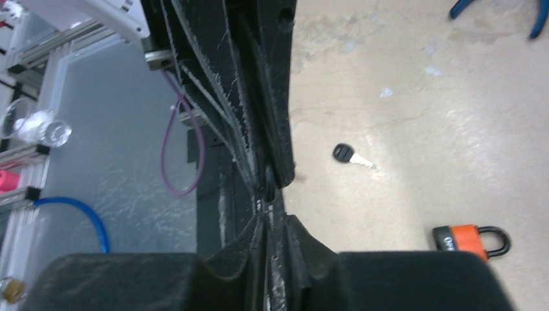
(1) Sweeping a vertical line from the image's left edge toward its right, would it reach the key near (344, 153) before the orange padlock?
Solution: Yes
(2) Which way would a fan aimed from the key near (344, 153) at the orange padlock push the air, right or left as seen by the camera?
Solution: Right
(3) For a loop over y counting down from height-1 in top-left-origin pixel coordinates, which is reached first, the key near (344, 153) or the orange padlock?
Solution: The orange padlock
